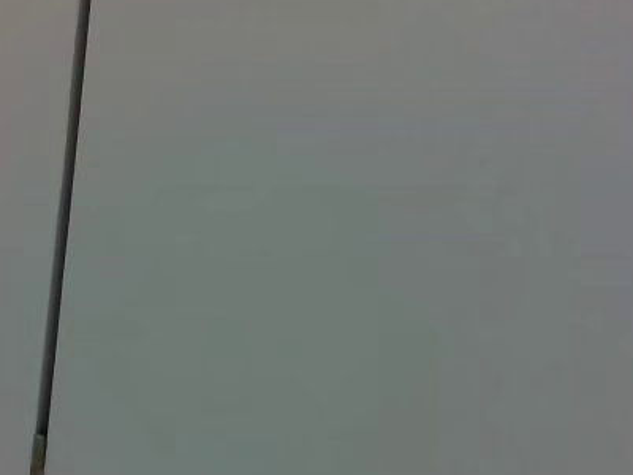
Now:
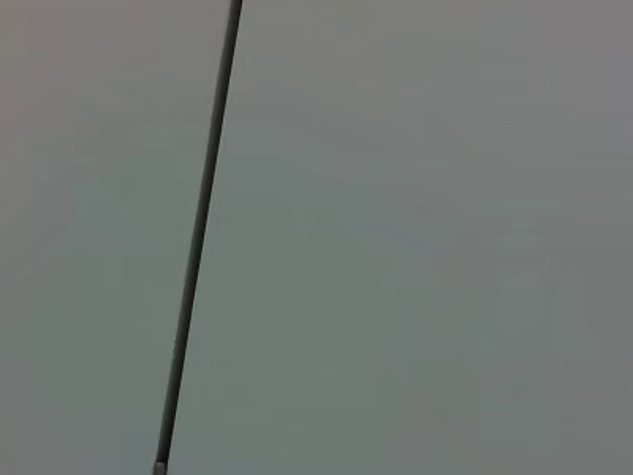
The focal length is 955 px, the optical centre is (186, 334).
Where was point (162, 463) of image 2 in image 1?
[41, 435]
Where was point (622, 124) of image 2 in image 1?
[455, 84]
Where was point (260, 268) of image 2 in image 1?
[126, 238]
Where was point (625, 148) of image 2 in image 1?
[459, 107]
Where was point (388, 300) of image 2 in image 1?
[249, 263]
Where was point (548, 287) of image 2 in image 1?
[395, 243]
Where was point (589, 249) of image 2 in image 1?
[431, 205]
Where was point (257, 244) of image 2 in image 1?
[122, 214]
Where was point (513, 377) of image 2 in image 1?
[368, 331]
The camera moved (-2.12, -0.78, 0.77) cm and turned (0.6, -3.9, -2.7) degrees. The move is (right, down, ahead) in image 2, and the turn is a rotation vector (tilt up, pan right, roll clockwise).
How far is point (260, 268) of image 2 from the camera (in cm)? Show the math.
In image 1: (126, 238)
Lens distortion: small
With the camera's turn undone = (126, 238) rotated by (-0.6, 3.9, 2.7) degrees = (195, 247)
Disparity in x = 195 - 260 = -65 px
Pixels from centre = 195 - 186 = 9 px
Depth = (focal length * move right - pixels from centre * move ahead) / disparity = (955 * (-2.12) - 9 * 0.77) / (-65) = (-2024.6 - 6.93) / (-65) = -2031.53 / (-65) = 31.3 cm
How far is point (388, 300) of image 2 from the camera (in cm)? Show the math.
In image 1: (249, 263)
Lens distortion: small
With the camera's turn undone = (249, 263) rotated by (-0.6, 3.9, 2.7) degrees = (318, 277)
Disparity in x = 318 - 388 = -70 px
Pixels from centre = 318 - 186 = 132 px
Depth = (focal length * move right - pixels from centre * move ahead) / disparity = (955 * (-2.12) - 132 * 0.77) / (-70) = (-2024.6 - 101.64) / (-70) = -2126.24 / (-70) = 30.4 cm
